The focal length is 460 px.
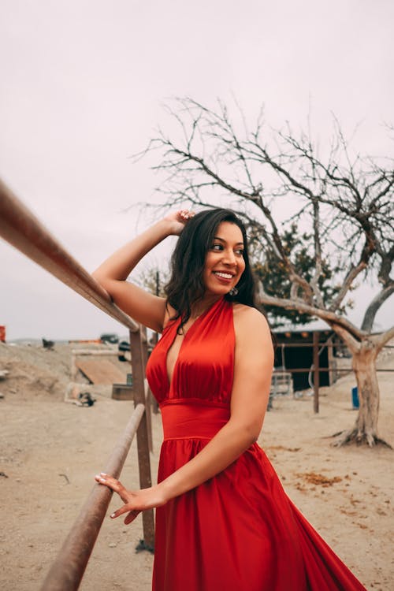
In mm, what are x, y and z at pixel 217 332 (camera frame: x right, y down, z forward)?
(65, 114, 1439)

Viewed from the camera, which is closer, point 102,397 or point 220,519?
point 220,519

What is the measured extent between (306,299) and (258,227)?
4.45 feet

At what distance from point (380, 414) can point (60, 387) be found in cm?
673

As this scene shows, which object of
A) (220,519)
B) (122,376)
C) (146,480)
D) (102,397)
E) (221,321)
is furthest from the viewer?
(122,376)

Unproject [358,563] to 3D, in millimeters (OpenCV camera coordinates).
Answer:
(1019, 1684, 2920)

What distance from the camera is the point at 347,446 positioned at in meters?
6.53

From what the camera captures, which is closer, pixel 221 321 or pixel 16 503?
pixel 221 321

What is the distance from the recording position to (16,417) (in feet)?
19.4

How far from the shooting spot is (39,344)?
66.6 ft

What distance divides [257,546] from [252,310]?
0.69m

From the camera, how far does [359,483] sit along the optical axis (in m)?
4.81

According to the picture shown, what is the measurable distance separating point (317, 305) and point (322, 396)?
8.59m

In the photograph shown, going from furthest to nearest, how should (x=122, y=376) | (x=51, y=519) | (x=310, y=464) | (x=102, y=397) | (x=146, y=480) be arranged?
(x=122, y=376) → (x=102, y=397) → (x=310, y=464) → (x=51, y=519) → (x=146, y=480)

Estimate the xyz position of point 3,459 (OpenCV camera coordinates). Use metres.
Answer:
(-1.77, 1.49, 4.23)

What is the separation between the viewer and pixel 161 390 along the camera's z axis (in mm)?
1497

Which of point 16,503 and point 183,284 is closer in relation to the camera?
point 183,284

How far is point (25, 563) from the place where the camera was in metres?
2.25

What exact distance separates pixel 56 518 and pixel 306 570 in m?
2.24

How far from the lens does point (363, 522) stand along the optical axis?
143 inches

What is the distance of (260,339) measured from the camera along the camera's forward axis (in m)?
1.41

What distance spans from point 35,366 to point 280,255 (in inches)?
241

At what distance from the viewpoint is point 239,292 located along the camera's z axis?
5.57ft
